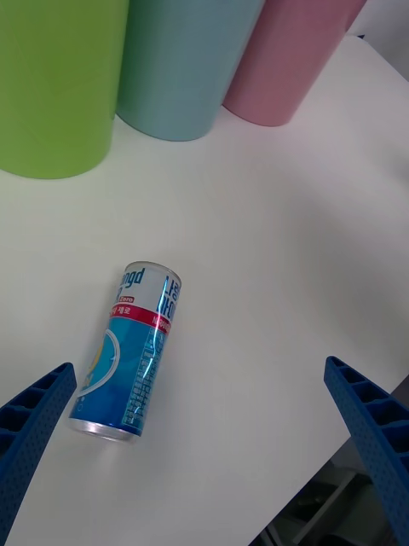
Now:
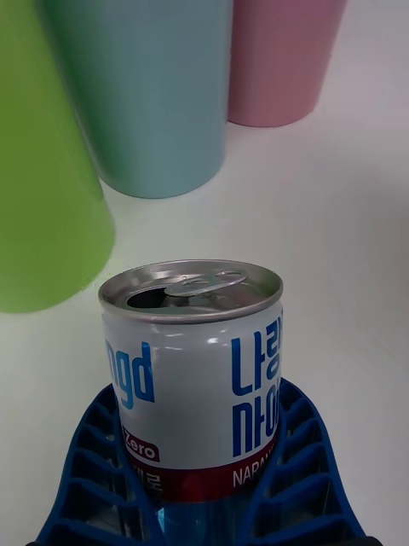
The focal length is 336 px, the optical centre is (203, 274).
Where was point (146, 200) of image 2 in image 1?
[144, 135]
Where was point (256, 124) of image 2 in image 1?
[243, 116]
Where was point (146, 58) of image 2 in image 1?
[193, 25]
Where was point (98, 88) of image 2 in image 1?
[148, 30]
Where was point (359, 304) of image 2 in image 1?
[275, 257]
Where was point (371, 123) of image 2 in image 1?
[321, 151]
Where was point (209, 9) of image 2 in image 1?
[245, 14]
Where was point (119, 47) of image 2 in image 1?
[178, 8]
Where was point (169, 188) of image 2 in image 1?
[166, 132]
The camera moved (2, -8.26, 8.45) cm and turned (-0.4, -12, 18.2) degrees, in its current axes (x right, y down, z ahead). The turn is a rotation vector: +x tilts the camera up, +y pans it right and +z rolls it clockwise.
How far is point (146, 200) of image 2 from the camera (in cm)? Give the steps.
Match in image 1: (144, 135)
Lens distortion: small
Without the rotation = (144, 135) rotated by (0.4, 12, -18.2) degrees = (174, 150)
Disparity in y = 150 - 200 = -50 px
Pixels from centre = 150 - 274 = -124 px
Depth = (focal length * move down - pixels from centre * move ahead) / disparity = (336 * (-8.26) - (-124) * 8.45) / (-50) = (-2775.36 - (-1047.8)) / (-50) = -1727.56 / (-50) = 34.6 cm
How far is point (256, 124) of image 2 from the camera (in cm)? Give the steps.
Match in image 1: (243, 116)
Lens distortion: small
Without the rotation = (243, 116) rotated by (0.4, 12, -18.2) degrees = (261, 92)
Disparity in y = 92 - 124 = -32 px
Pixels from centre = 92 - 274 = -182 px
Depth = (focal length * move down - pixels from centre * move ahead) / disparity = (336 * (-8.26) - (-182) * 8.45) / (-32) = (-2775.36 - (-1537.9)) / (-32) = -1237.46 / (-32) = 38.7 cm
